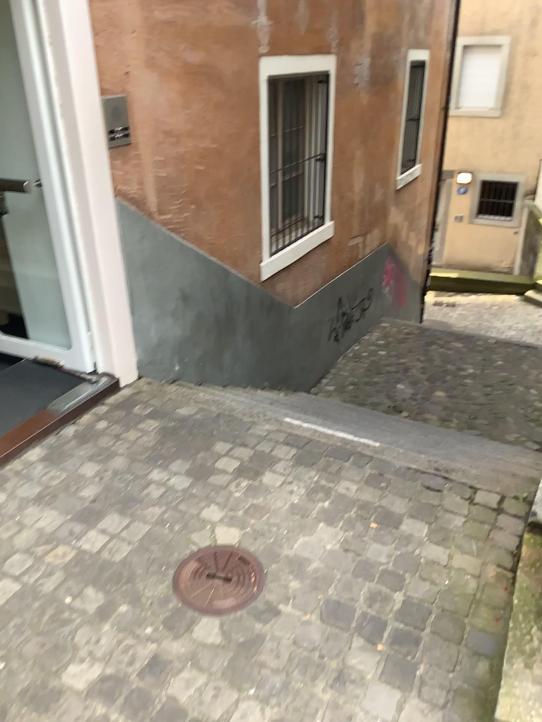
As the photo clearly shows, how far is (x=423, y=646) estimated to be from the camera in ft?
5.76

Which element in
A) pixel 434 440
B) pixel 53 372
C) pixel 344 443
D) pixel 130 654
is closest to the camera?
pixel 130 654

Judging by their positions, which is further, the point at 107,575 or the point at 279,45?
the point at 279,45

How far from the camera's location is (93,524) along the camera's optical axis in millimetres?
2238

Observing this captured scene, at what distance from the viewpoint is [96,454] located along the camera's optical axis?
2.67 metres

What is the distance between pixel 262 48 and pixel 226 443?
106 inches

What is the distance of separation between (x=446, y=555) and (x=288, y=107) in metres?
3.87

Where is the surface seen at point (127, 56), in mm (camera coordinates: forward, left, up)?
(2826, 674, 1403)

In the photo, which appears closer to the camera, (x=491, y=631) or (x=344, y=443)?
(x=491, y=631)

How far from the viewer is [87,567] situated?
204 cm

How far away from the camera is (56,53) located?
8.26ft

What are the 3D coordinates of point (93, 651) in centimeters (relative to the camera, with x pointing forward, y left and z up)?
(174, 51, -87)

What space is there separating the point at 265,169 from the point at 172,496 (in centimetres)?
275

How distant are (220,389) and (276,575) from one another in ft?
5.32

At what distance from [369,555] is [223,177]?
2.61 metres

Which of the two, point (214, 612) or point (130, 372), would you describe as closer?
point (214, 612)

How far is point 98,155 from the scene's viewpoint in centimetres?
276

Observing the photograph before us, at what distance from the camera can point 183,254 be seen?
3.58 metres

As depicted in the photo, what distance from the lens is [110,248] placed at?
2928 mm

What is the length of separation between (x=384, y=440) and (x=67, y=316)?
1.92 meters

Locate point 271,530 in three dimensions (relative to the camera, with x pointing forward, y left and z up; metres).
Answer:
(2.22, 0.00, -0.66)

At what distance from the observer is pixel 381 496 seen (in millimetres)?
2420

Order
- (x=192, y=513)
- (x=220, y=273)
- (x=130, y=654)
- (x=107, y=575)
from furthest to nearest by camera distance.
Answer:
(x=220, y=273), (x=192, y=513), (x=107, y=575), (x=130, y=654)
